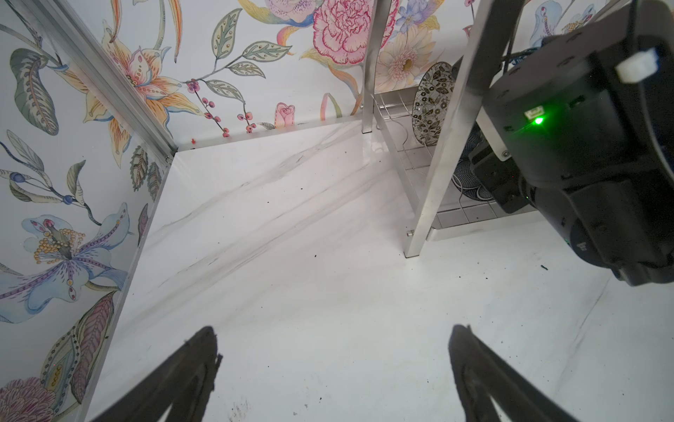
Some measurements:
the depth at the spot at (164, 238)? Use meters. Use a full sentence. Relative to the camera, the spot at (164, 238) sits at a depth of 0.39 m.
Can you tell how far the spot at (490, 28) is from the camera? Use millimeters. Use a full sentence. The range from the camera to the spot at (490, 28) is 128 mm.
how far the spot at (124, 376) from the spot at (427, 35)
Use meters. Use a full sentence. As the crow flies, the spot at (124, 376) to the spot at (427, 35) is 0.70 m.
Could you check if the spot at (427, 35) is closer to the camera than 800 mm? Yes.
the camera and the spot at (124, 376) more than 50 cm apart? No.
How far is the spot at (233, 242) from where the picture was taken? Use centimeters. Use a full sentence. In this image, the depth of the spot at (233, 242) is roughly 38 cm.
